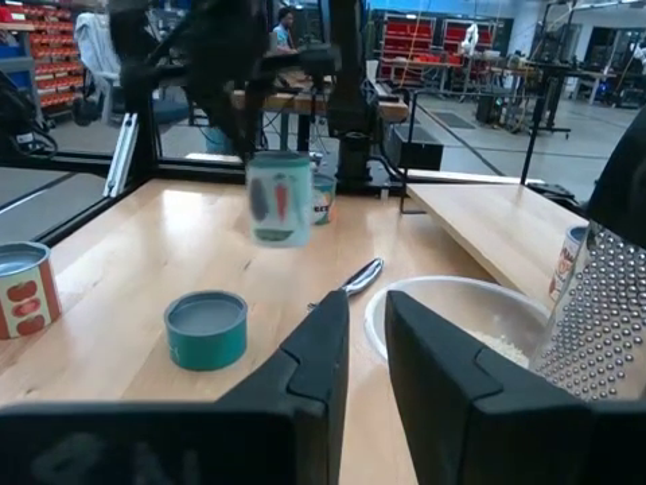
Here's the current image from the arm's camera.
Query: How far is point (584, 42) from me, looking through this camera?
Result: That's 357.8 cm.
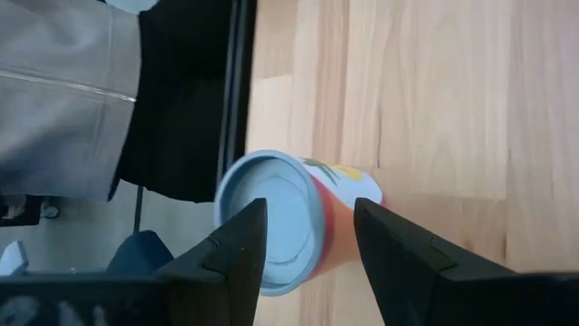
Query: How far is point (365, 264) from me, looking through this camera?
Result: That's 9.6 cm.
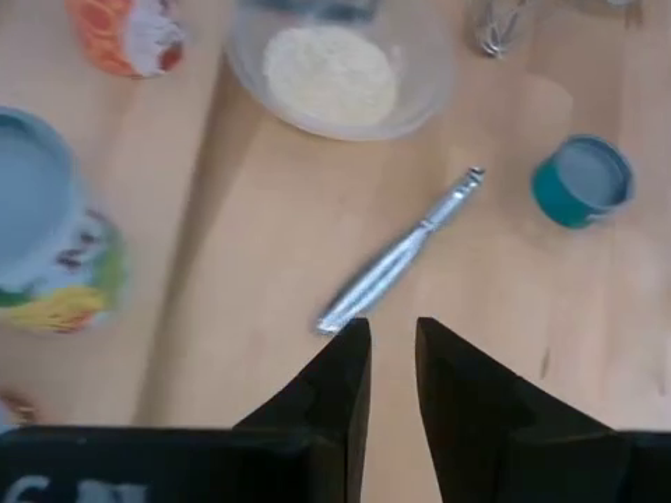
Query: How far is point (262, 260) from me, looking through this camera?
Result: That's 29.0 cm.
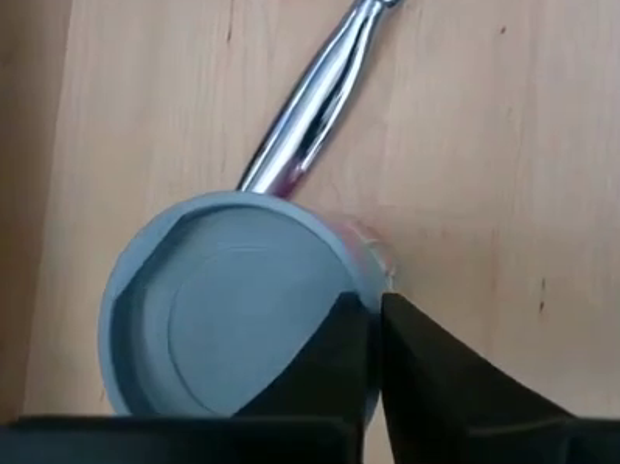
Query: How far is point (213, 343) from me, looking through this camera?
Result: That's 12.2 cm.
